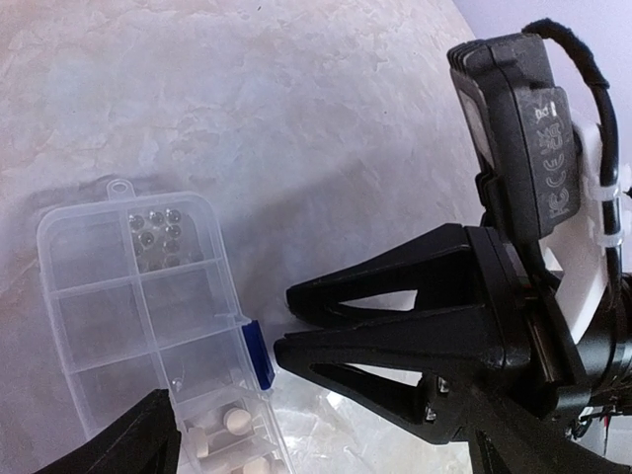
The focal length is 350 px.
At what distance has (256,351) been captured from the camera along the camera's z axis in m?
0.128

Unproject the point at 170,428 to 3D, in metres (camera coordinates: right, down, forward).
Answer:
(-0.045, 0.059, 0.090)

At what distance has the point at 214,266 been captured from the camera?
0.140 meters

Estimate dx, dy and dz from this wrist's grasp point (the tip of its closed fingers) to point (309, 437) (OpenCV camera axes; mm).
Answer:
(-5, 43, 52)

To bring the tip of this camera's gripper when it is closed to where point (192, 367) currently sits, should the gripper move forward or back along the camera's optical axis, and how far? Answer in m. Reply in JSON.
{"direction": "forward", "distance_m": 0.030}

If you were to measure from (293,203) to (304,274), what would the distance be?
0.035 meters

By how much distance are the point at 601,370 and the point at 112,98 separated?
23.2cm

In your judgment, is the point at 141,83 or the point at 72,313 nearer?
the point at 72,313

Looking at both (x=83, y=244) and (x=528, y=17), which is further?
(x=528, y=17)

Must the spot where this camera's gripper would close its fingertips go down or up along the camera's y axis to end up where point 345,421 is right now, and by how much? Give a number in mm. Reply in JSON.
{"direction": "down", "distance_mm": 42}

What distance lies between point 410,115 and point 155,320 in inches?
8.96

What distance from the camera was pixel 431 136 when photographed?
0.866 ft

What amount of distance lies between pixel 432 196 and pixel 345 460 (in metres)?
0.184

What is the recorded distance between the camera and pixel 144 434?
0.074 meters

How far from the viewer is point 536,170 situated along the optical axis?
71mm

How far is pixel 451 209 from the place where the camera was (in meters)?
0.257

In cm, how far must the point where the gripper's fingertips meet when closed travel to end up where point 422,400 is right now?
4.7

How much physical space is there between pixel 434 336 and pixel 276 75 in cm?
15.9

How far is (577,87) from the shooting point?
0.415 metres

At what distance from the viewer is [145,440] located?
0.074 m

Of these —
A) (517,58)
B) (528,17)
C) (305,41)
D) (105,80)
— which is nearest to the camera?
(517,58)

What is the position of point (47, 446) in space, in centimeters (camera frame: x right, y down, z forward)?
(-9.7, 7.5, 8.3)

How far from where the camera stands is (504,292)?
0.103 meters

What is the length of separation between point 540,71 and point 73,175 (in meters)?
0.156

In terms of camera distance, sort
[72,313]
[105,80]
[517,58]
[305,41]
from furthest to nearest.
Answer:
[305,41] → [105,80] → [72,313] → [517,58]

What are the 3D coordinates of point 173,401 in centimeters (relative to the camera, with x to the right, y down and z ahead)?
(-5.5, 6.3, 11.6)

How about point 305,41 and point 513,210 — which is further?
point 305,41
